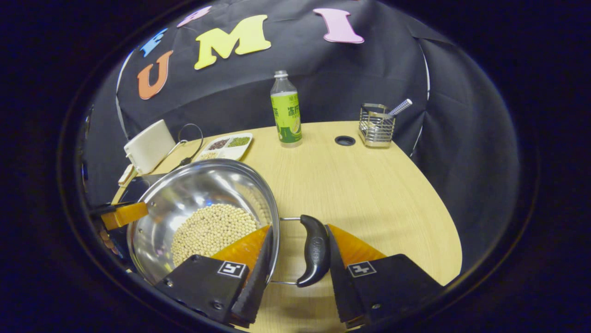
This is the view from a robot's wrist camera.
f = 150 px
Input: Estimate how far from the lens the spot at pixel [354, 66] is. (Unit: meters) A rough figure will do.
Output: I'd estimate 0.43 metres.
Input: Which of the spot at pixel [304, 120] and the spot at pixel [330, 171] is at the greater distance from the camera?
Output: Probably the spot at pixel [304, 120].
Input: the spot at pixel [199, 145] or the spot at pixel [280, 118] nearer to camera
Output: It looks like the spot at pixel [280, 118] is nearer.
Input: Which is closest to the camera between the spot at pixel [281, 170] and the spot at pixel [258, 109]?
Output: That would be the spot at pixel [281, 170].
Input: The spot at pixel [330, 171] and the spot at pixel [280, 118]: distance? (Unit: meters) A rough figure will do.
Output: The distance is about 0.18 metres.
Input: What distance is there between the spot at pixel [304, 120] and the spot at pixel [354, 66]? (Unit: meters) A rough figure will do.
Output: That's roughly 0.36 metres.
